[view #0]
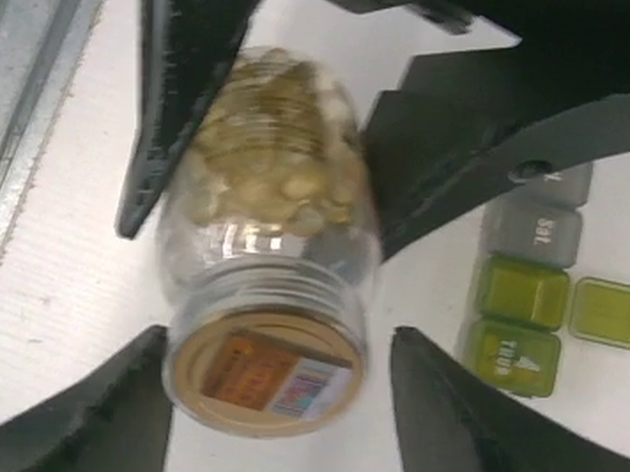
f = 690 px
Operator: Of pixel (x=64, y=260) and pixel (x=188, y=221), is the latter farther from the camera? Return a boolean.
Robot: false
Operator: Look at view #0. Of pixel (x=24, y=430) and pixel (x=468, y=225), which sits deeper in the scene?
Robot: pixel (x=468, y=225)
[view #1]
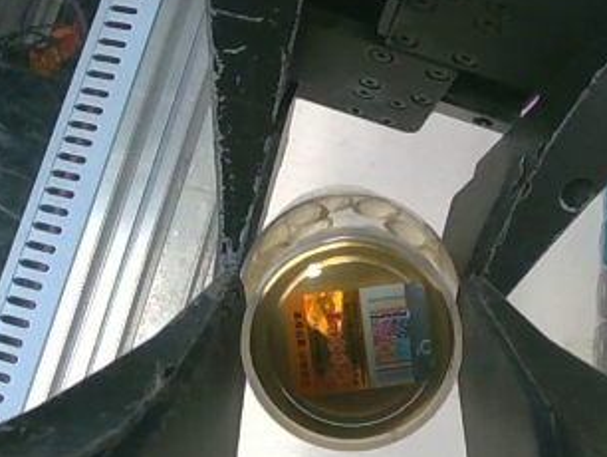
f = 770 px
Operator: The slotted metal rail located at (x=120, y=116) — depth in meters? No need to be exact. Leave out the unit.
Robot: 0.47
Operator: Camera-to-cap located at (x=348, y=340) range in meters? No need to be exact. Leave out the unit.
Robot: 0.14
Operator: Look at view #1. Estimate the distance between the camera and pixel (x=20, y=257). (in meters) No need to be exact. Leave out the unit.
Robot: 0.46
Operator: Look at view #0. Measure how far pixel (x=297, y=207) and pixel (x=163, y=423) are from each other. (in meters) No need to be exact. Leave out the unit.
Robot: 0.05
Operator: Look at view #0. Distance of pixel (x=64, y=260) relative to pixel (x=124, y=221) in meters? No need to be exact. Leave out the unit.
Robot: 0.14
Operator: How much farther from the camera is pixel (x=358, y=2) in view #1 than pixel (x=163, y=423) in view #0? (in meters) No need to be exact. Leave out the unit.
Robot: 0.05
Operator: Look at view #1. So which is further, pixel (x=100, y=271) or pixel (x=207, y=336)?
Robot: pixel (x=100, y=271)
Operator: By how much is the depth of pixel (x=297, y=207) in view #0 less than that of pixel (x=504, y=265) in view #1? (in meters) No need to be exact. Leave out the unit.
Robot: 0.04
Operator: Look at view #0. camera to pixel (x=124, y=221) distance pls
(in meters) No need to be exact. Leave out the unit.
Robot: 0.17
